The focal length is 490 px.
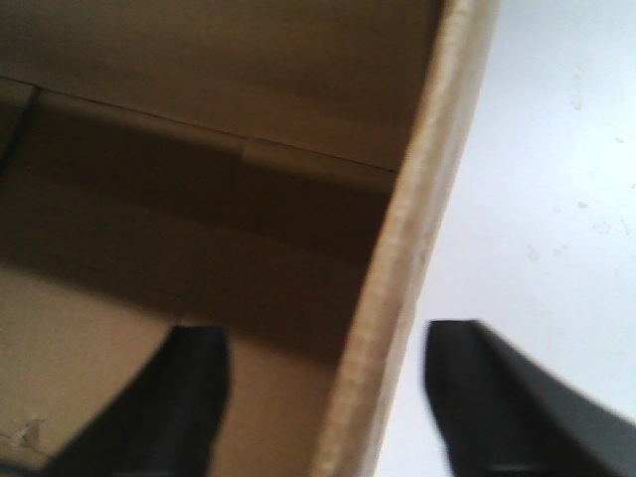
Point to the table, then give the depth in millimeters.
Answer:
[556,199], 346 millimeters

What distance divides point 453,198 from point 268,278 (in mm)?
145

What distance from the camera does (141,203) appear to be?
0.380 m

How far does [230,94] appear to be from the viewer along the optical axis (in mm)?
319

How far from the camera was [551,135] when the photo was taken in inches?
14.08

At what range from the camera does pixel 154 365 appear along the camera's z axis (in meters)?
0.097

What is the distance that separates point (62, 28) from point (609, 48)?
37.8cm

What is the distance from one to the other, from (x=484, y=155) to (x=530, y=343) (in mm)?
134

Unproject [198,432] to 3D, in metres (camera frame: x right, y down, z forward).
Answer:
(-0.021, 0.037, 0.087)

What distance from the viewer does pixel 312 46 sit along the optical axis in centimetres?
22.1

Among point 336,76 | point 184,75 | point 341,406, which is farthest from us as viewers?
point 184,75

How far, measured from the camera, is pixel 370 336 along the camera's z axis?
0.088 metres

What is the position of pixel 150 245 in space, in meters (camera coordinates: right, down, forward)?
(-0.124, 0.018, 0.367)

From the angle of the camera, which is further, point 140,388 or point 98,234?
point 98,234

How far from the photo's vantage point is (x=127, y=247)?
0.370m

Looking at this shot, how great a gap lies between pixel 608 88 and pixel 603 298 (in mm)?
154

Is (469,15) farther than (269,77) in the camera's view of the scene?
No

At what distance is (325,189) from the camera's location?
35.9 centimetres
